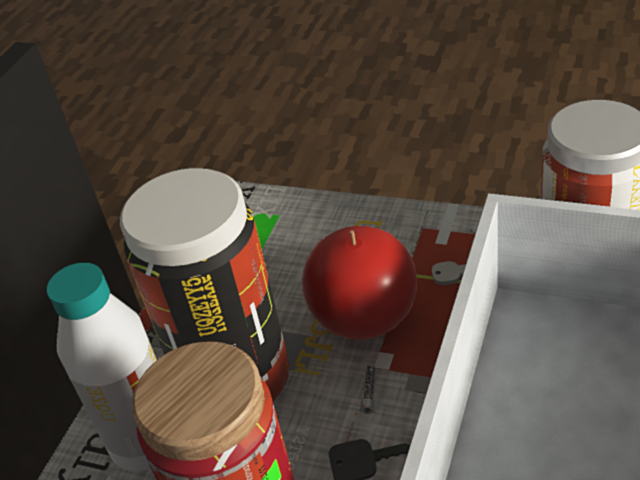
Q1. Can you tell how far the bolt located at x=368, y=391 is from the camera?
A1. The camera is separated from the bolt located at x=368, y=391 by 55.6 cm.

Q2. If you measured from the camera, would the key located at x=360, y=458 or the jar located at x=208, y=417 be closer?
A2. Of the key located at x=360, y=458 and the jar located at x=208, y=417, the camera is closer to the jar.

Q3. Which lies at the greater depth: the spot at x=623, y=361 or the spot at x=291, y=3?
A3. Comparing the spot at x=623, y=361 with the spot at x=291, y=3, the object at greater depth is the spot at x=291, y=3.

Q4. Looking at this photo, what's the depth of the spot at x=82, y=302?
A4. The spot at x=82, y=302 sits 45.8 cm from the camera.

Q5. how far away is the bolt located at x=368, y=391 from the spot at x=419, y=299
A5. Between the spot at x=419, y=299 and the bolt located at x=368, y=391, the distance is 9.1 cm.

